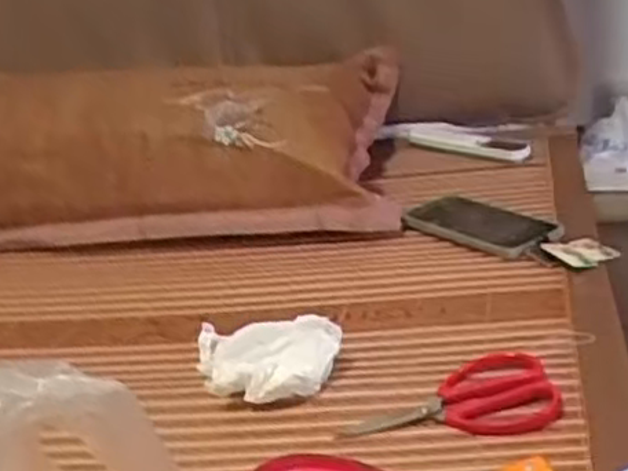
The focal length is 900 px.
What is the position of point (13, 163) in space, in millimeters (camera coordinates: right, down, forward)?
(-328, -77, 1051)

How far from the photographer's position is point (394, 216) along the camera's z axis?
0.945 meters

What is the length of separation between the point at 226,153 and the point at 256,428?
0.418m

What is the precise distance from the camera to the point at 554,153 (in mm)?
1145

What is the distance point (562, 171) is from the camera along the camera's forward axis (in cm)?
113.7

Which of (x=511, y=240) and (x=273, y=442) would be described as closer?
(x=273, y=442)

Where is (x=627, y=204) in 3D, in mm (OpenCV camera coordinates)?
(416, -43, 1169)

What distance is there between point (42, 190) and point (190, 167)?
0.179 meters

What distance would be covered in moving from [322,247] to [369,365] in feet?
0.827

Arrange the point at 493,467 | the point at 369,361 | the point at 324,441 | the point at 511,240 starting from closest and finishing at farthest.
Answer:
the point at 493,467 → the point at 324,441 → the point at 369,361 → the point at 511,240

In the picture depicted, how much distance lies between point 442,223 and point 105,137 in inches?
14.79

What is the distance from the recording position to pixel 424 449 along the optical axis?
0.553 meters

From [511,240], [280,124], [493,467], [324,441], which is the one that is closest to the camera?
[493,467]

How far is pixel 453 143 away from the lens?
1146 mm

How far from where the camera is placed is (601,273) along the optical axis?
749mm

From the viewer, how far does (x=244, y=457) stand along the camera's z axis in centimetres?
58.6

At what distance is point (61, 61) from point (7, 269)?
31.85 inches

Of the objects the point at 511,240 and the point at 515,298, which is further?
the point at 511,240

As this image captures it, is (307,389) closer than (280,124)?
Yes

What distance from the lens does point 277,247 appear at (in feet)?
3.027

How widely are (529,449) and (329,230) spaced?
430mm

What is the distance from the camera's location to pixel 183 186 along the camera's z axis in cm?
100.3

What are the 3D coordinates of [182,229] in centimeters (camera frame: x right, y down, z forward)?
(-13.5, -0.5, 96.5)
